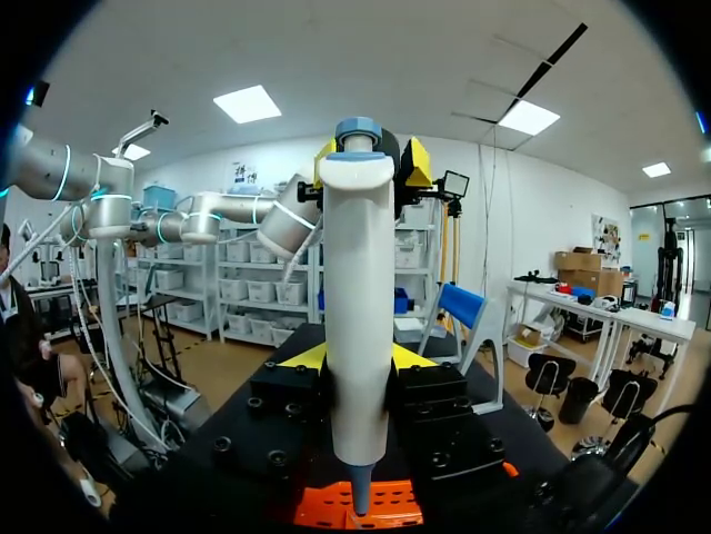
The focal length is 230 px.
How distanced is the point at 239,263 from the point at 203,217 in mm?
1805

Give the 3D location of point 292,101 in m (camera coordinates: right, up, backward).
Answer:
(-0.706, 1.647, -1.969)

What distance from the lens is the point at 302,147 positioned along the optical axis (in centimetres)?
275.2

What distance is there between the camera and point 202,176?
2.822 metres

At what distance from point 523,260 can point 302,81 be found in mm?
3376

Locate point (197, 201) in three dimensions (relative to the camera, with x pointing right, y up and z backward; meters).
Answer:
(-0.567, 0.202, -0.654)

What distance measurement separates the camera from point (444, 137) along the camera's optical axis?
103.44 inches

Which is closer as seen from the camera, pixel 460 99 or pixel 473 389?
pixel 473 389

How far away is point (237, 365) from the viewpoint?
1.862 m

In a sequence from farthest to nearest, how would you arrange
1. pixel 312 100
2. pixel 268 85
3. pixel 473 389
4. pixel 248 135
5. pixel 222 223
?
pixel 248 135 > pixel 222 223 > pixel 312 100 > pixel 268 85 > pixel 473 389

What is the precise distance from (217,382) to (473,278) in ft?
9.789

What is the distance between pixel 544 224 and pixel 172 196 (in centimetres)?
572.2

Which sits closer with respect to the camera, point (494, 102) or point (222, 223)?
point (494, 102)

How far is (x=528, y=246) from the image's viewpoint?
2644mm

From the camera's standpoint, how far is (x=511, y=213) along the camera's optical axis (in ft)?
8.680

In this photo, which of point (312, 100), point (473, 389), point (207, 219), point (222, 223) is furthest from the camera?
point (222, 223)

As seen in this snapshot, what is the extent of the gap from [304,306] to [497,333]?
2.101 m

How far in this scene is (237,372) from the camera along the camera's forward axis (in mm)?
1740

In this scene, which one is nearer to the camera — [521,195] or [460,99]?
[460,99]

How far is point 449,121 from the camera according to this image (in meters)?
2.250

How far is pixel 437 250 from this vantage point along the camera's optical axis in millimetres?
2130

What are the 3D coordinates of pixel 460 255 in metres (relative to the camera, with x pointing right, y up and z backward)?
(1.225, 0.058, -2.694)

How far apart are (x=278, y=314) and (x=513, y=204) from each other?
3.349m
